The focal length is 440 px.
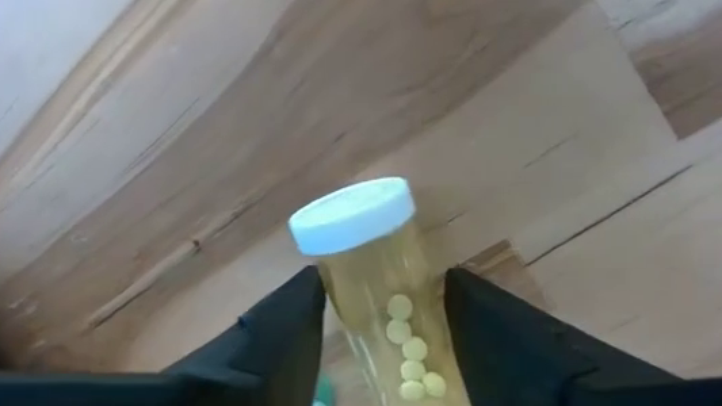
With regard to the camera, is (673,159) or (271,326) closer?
(271,326)

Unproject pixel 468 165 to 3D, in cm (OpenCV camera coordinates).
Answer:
(2.5, -0.9, 10.5)

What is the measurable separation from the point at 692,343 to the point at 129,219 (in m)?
0.15

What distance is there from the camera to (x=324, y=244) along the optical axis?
94mm

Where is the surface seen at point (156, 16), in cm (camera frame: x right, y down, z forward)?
(-5.2, -4.8, 11.1)

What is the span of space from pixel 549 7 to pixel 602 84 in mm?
20

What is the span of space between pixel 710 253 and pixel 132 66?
14.9cm

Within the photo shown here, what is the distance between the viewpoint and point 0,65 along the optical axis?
125 mm

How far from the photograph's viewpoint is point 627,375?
5.9 cm

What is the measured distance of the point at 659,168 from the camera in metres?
0.10

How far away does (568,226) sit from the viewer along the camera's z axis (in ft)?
0.34

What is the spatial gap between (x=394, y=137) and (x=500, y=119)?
0.03 meters

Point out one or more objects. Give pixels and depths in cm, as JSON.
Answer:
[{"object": "capped yellow pill bottle", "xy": [394, 322], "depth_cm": 10.2}]

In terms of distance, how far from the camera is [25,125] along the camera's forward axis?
0.13 metres

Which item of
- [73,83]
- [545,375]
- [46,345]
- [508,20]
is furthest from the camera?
[46,345]

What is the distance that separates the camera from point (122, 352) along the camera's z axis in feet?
0.48

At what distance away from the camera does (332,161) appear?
11.2 centimetres

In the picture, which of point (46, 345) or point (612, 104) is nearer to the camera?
point (612, 104)
